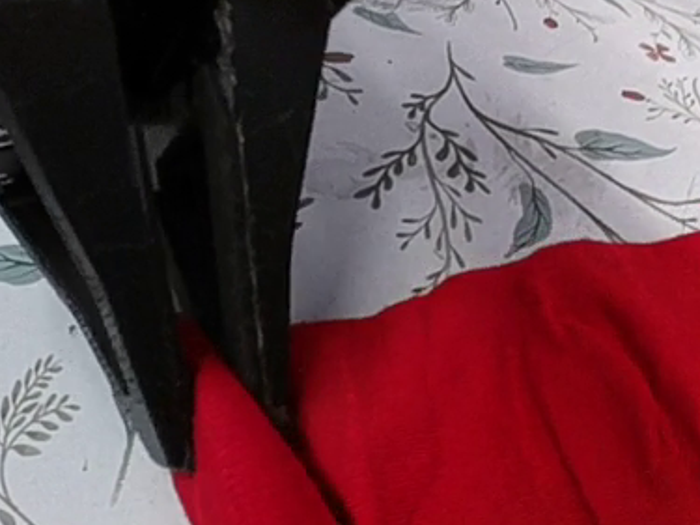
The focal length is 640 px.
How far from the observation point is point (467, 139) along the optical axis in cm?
17.8

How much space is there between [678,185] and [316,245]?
10.4 centimetres

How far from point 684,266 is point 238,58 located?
111 mm

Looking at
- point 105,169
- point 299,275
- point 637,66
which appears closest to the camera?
point 105,169

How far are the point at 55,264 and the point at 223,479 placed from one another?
0.05m

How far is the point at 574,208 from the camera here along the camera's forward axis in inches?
6.26

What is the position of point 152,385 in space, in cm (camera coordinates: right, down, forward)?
(-3.0, 1.9, 9.1)

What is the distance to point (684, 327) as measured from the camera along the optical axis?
0.12 m

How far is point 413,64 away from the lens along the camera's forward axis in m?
0.20

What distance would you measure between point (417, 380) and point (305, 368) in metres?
0.02

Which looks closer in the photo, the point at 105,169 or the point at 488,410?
the point at 105,169

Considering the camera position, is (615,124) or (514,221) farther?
(615,124)

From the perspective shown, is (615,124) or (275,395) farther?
(615,124)

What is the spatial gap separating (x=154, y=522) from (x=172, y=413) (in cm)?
3.2

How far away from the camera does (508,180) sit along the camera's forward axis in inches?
6.57

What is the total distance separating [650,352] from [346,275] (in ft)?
0.23

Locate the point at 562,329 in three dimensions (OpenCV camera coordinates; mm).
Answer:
(44, 14, 127)

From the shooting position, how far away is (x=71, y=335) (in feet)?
0.45

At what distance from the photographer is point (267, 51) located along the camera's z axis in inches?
3.79

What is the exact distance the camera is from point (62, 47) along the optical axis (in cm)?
7.5

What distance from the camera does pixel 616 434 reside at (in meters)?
0.11

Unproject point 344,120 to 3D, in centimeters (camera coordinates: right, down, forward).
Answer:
(-0.1, -4.2, 18.5)

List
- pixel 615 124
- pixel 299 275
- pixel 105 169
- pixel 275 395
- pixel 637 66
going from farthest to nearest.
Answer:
1. pixel 637 66
2. pixel 615 124
3. pixel 299 275
4. pixel 275 395
5. pixel 105 169
